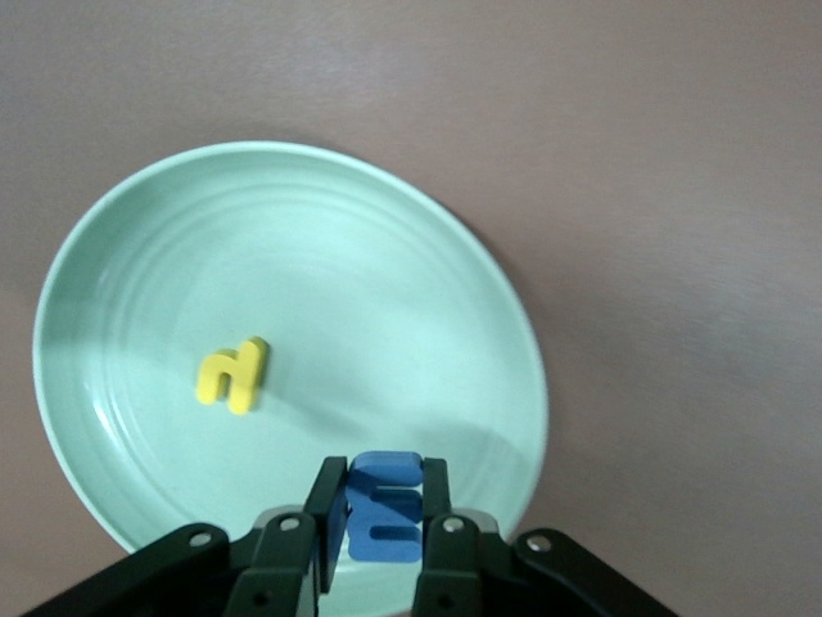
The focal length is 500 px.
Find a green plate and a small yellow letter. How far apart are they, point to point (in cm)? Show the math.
Green plate: pixel (298, 247), depth ≈ 19.2 cm
Small yellow letter: pixel (244, 365), depth ≈ 19.8 cm
Difference across the image ≈ 5.2 cm
Depth difference = 19.8 - 19.2 = 0.6 cm
Straight-line distance = sqrt(difference across the image^2 + depth difference^2) = sqrt(5.2^2 + 0.6^2) = 5.2 cm
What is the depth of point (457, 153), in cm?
18.2
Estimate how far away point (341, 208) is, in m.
0.183
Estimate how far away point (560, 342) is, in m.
0.198
